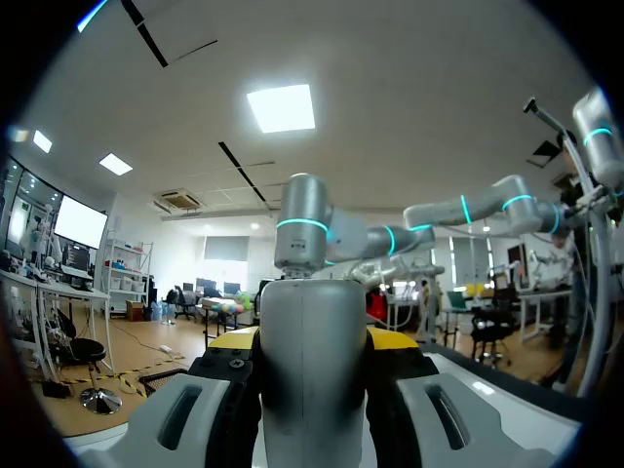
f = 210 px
Operator: What's the range from the camera to pixel (169, 164)?
Robot: 2.34 meters
Operator: Say which is nearer to the lens: pixel (175, 292) or pixel (249, 250).
Robot: Pixel (175, 292)
Operator: Identify the one closer to the camera: pixel (494, 242) or pixel (222, 96).
Robot: Pixel (222, 96)
Operator: What distance separates pixel (259, 276) from the camera?
Robot: 4.84 meters
Operator: Checking: how far is pixel (259, 276) from pixel (148, 262)?
Robot: 2.81 meters
Operator: What depth does the camera see pixel (148, 262) at?
Robot: 3.57 meters
